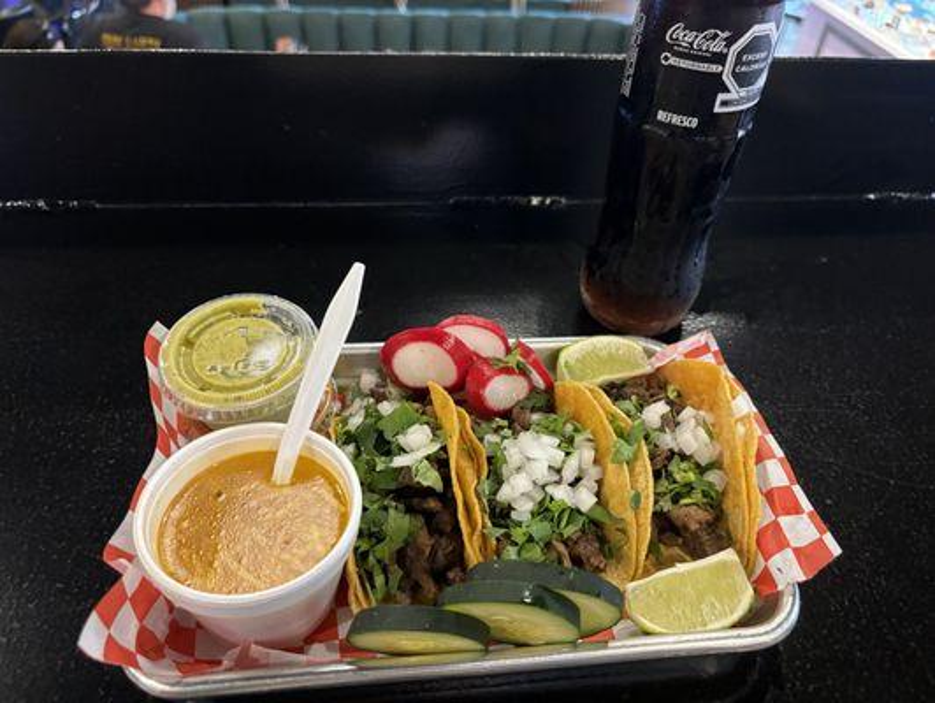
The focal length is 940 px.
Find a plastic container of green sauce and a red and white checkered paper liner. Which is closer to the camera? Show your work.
Plastic container of green sauce: pixel (238, 359), depth: about 40.7 cm
Red and white checkered paper liner: pixel (199, 651), depth: about 36.4 cm
Compare the depths: 36.4 < 40.7
Answer: red and white checkered paper liner
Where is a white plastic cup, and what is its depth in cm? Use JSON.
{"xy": [260, 605], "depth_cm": 32.5}
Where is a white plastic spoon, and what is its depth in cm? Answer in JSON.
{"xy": [318, 371], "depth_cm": 36.6}
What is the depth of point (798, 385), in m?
0.51
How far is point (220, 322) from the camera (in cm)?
41.9
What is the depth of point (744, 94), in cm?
39.8
